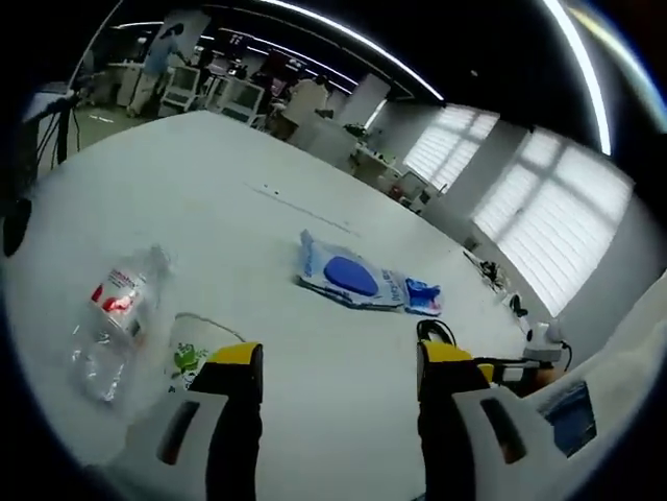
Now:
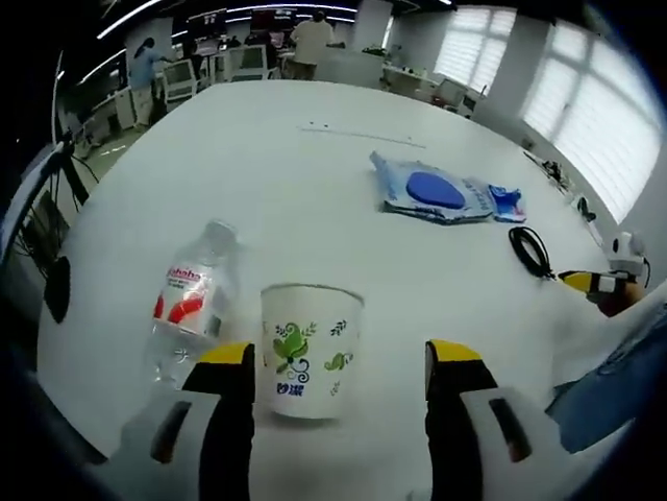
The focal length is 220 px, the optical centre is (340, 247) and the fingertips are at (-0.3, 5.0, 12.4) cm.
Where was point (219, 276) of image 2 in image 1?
[148, 290]
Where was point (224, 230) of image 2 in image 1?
[161, 255]
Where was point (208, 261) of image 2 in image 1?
[143, 276]
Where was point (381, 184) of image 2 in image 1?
[301, 260]
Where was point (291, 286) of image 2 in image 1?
[199, 318]
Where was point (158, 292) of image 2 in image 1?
[99, 282]
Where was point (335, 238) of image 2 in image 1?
[246, 295]
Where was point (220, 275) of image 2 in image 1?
[149, 290]
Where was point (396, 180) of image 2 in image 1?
[317, 259]
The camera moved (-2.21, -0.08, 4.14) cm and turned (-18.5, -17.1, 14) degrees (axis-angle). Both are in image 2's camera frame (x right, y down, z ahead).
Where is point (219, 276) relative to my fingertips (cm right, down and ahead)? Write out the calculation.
Match in image 1: (148, 290)
Lens distortion: too large to triangulate
Depth by eye: about 14.0 cm
Right of the camera: about -8.7 cm
Down from the camera: about 2.0 cm
From the fingertips = (right, down, depth) - fingertips = (-8.7, 2.0, 14.0) - (-0.3, 5.0, 12.4) = (-8.4, -3.0, 1.6) cm
Between the fingers? no
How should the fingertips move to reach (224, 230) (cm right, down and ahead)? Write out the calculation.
Match in image 1: (161, 255)
Lens distortion: too large to triangulate
Depth by eye: about 17.1 cm
Right of the camera: about -10.0 cm
Down from the camera: about -1.5 cm
From the fingertips = (right, down, depth) - fingertips = (-10.0, -1.5, 17.1) - (-0.3, 5.0, 12.4) = (-9.7, -6.5, 4.7) cm
Between the fingers? no
